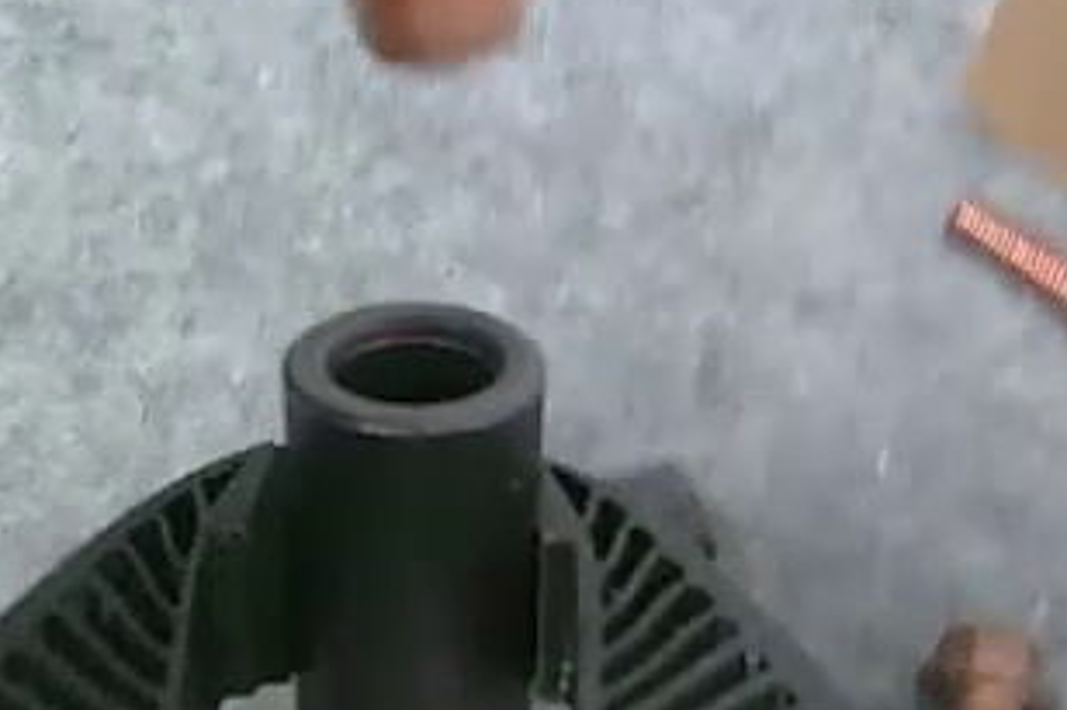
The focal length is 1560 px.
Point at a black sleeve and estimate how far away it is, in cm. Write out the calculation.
Location: (407, 611)
Edge pixels: (303, 564), (538, 564)
Apparent size = 538 − 303 = 235 px
Real size ≈ 1.8 cm
Depth = focal length × real size ÷ apparent size = 1560 × 1.8 ÷ 235 = 11.9 cm
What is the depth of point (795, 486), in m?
0.27
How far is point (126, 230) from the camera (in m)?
0.28
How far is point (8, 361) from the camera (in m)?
0.27
